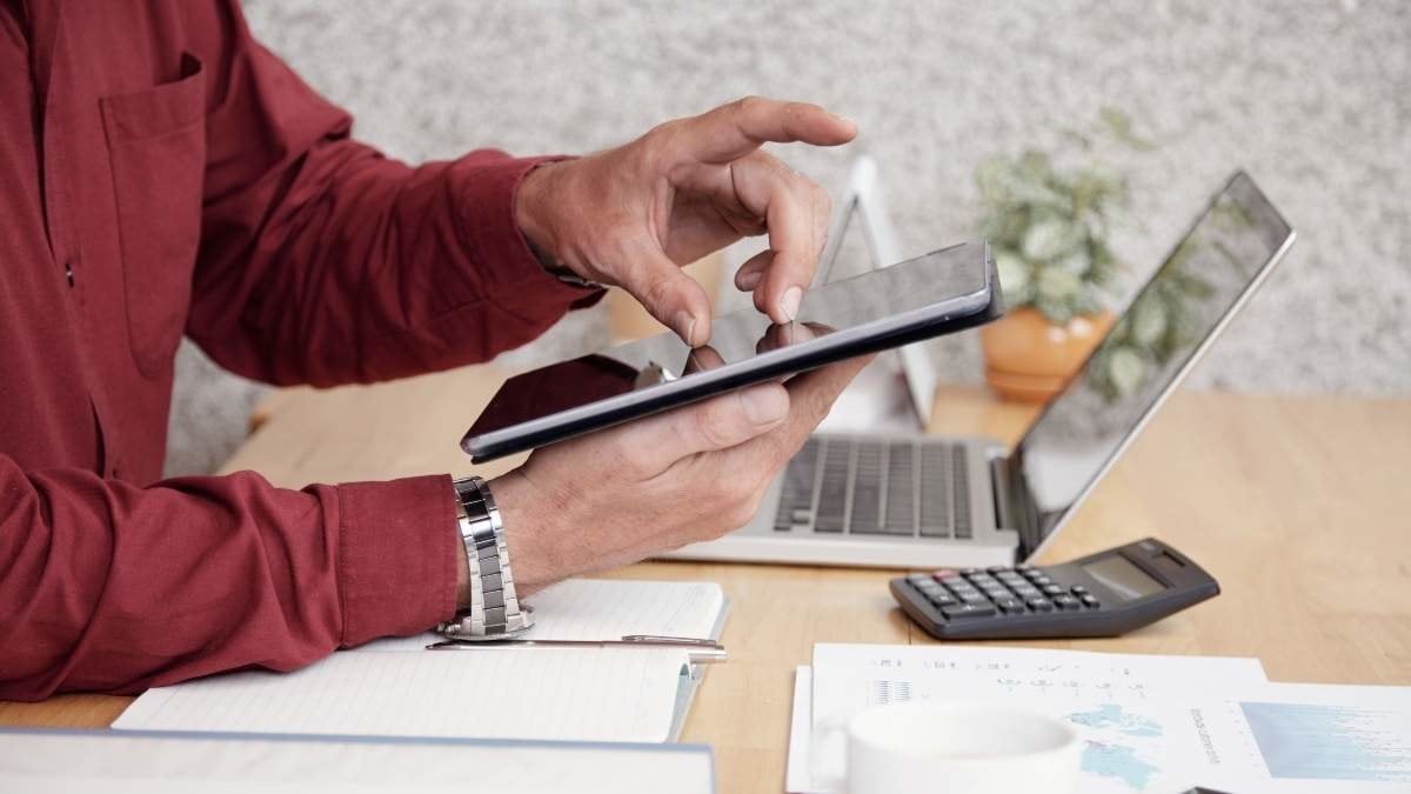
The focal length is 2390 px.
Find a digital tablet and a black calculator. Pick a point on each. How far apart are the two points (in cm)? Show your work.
Digital tablet: pixel (740, 352), depth ~ 104.6 cm
Black calculator: pixel (1056, 595), depth ~ 113.7 cm
Offset in the image plane ~ 19.0 cm
Depth offset = 113.7 - 104.6 = 9.1 cm
Total distance = sqrt(offset in the image plane**2 + depth offset**2) = sqrt(19.0**2 + 9.1**2) = 21.1 cm
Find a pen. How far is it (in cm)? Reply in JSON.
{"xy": [633, 640], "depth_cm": 108.6}
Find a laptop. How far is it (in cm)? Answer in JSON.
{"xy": [1049, 456], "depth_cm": 136.5}
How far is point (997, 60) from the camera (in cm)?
170.3
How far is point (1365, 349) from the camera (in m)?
1.73
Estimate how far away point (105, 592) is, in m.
1.02
